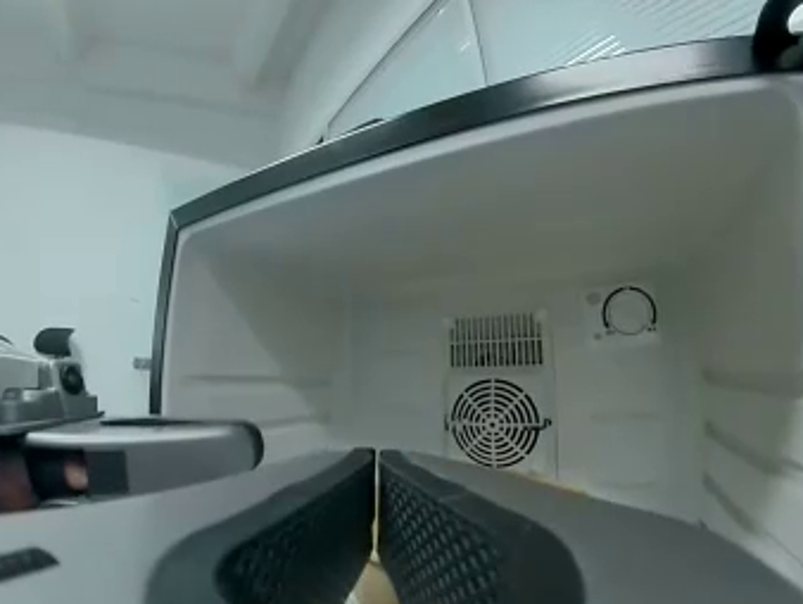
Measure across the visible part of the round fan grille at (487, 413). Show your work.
Actual size ~ 8.4 cm
Edge pixels: (463, 389), (528, 455)
Size in the image = sqrt((528 - 463)**2 + (455 - 389)**2) = 93 px
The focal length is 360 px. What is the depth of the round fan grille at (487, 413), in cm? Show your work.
Depth = focal length * actual size / size in the image = 360 * 8.4 / 93 = 32.5 cm
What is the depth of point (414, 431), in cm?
35.4
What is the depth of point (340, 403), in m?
0.394
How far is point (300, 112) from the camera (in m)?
2.246
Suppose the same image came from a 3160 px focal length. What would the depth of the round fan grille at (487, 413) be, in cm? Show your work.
Depth = focal length * actual size / size in the image = 3160 * 8.4 / 93 = 285.4 cm
